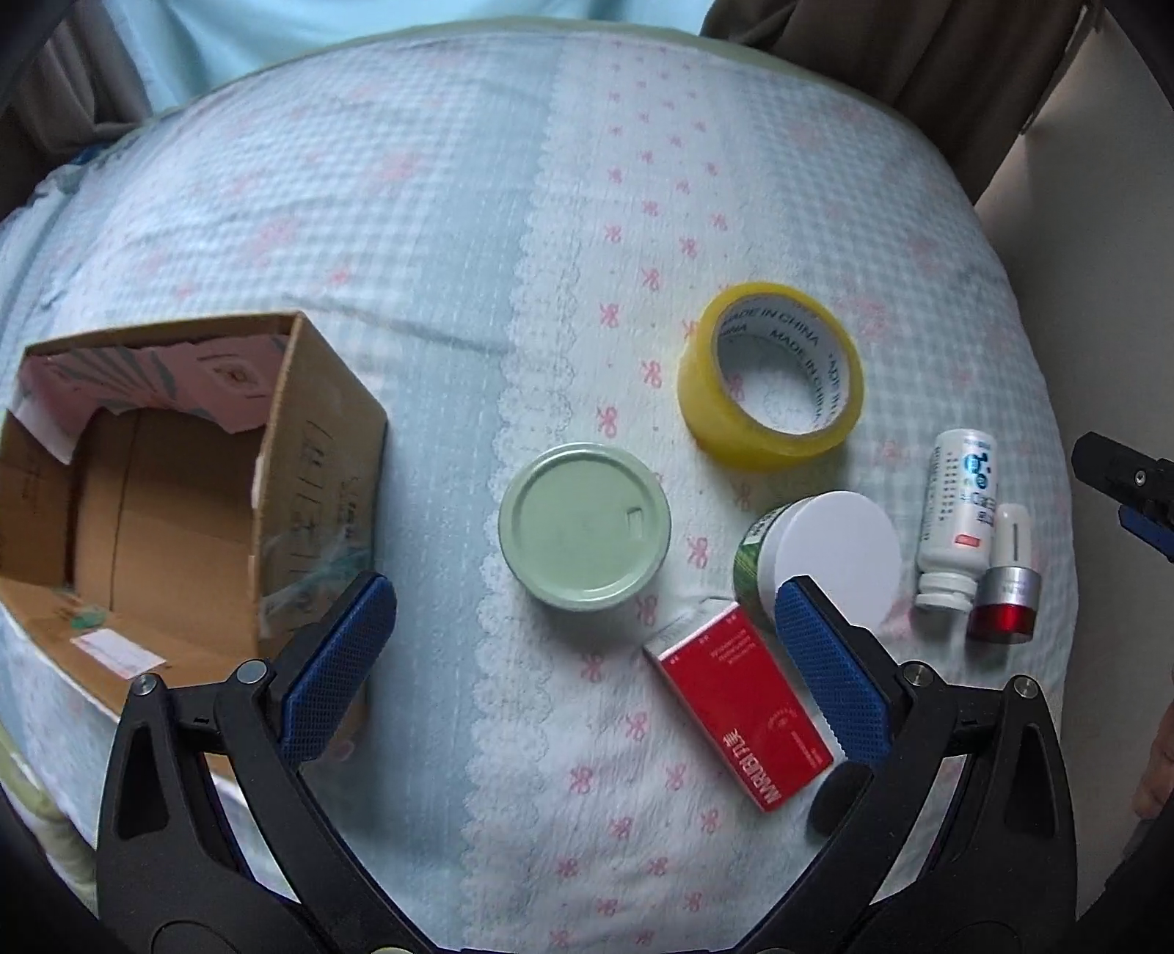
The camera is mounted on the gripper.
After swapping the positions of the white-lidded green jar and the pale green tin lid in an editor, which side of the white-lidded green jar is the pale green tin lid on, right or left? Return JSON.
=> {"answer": "right"}
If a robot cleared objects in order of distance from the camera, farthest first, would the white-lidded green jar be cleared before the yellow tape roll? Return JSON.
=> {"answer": "no"}
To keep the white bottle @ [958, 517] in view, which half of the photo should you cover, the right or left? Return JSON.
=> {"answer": "left"}
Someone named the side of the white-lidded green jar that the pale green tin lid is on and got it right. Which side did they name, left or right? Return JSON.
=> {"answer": "left"}
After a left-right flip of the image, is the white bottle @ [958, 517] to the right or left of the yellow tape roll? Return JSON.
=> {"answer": "left"}
